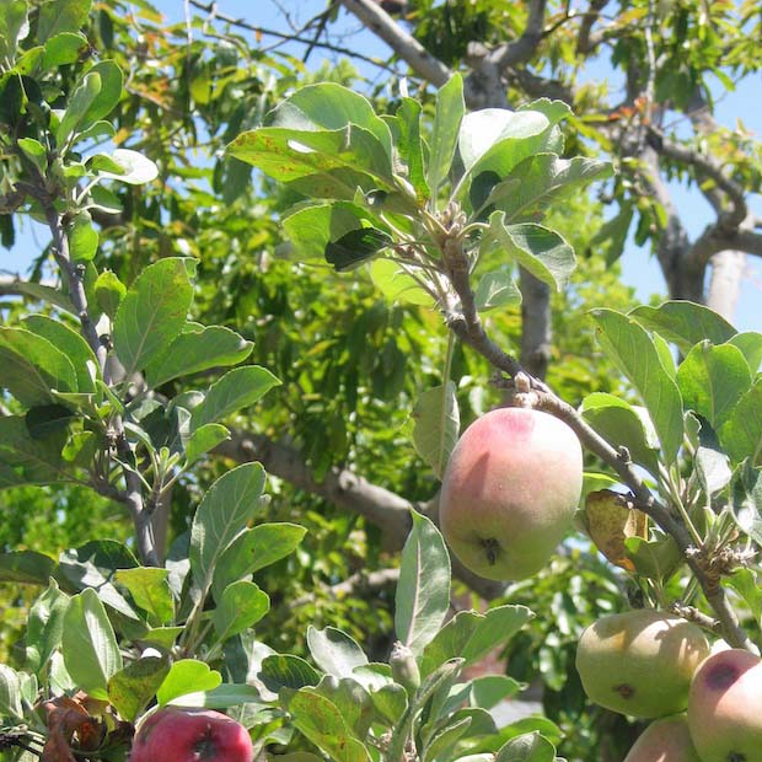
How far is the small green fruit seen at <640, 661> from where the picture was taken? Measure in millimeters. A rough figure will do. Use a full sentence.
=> As far as I can tell, the small green fruit seen at <640, 661> is 820 millimetres from the camera.
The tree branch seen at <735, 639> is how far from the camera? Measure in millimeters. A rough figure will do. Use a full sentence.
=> The camera sees the tree branch seen at <735, 639> at a depth of 799 millimetres.
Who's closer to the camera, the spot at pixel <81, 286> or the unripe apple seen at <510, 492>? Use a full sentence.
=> Checking the spot at pixel <81, 286> against the unripe apple seen at <510, 492>, the one with less depth is the unripe apple seen at <510, 492>.
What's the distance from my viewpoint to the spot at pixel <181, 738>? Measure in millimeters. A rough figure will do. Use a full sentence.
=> Along the camera's viewing axis, the spot at pixel <181, 738> is 795 millimetres out.
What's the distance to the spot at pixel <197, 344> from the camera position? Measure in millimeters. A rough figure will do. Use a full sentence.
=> The depth at the spot at pixel <197, 344> is 976 millimetres.
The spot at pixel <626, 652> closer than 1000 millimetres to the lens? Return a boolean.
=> true
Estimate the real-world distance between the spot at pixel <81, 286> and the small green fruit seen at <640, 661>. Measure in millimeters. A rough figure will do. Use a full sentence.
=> The direct distance between the spot at pixel <81, 286> and the small green fruit seen at <640, 661> works out to 410 millimetres.
